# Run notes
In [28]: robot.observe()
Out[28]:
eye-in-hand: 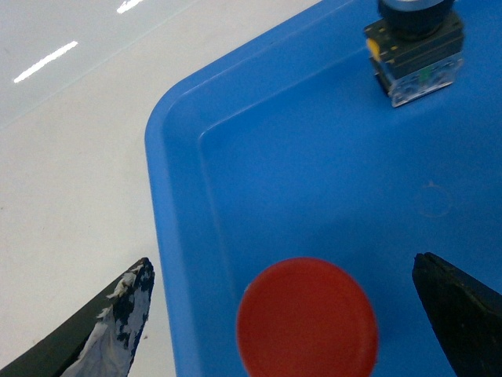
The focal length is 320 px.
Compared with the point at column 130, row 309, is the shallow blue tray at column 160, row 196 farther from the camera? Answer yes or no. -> yes
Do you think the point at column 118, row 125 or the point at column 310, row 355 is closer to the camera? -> point at column 310, row 355
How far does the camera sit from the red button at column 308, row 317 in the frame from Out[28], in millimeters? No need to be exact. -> 79
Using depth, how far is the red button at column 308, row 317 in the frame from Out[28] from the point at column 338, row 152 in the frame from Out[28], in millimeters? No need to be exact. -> 116
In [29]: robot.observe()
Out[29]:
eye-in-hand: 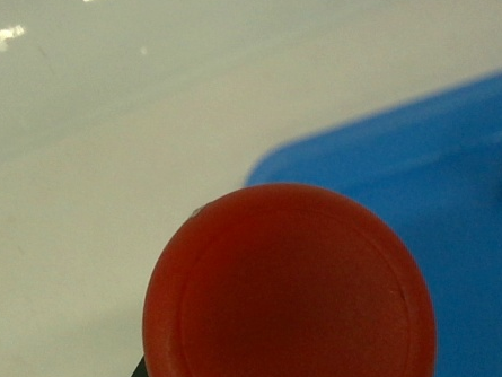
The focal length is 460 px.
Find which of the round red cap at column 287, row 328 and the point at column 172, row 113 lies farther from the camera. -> point at column 172, row 113
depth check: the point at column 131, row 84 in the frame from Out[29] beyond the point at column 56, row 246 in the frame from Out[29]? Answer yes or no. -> yes
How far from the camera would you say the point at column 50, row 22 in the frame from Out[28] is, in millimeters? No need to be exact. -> 300
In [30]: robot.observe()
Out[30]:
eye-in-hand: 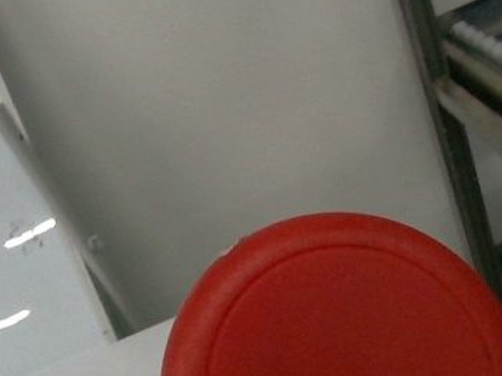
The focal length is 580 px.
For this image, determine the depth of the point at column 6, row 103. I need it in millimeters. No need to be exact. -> 883
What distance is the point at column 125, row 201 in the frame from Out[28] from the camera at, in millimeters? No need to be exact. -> 222
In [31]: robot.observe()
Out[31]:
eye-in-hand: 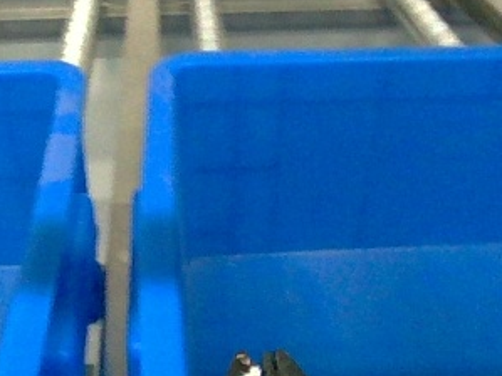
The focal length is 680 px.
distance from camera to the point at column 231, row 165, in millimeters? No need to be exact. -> 445
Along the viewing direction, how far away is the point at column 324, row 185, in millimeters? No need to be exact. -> 466
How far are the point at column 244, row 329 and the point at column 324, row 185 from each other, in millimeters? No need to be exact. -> 112
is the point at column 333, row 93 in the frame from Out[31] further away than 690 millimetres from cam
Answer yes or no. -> no
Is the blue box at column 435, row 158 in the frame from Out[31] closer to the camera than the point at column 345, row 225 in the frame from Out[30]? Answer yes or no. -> no
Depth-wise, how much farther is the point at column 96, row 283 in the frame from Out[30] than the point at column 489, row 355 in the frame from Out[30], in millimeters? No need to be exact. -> 848
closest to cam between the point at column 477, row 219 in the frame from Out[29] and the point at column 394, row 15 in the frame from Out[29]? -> point at column 477, row 219 in the frame from Out[29]
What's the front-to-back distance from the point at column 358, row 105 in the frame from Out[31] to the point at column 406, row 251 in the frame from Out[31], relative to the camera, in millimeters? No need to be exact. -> 79
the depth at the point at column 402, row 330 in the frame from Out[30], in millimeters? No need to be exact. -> 60
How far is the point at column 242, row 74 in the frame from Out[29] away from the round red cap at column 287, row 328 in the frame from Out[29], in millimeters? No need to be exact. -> 318
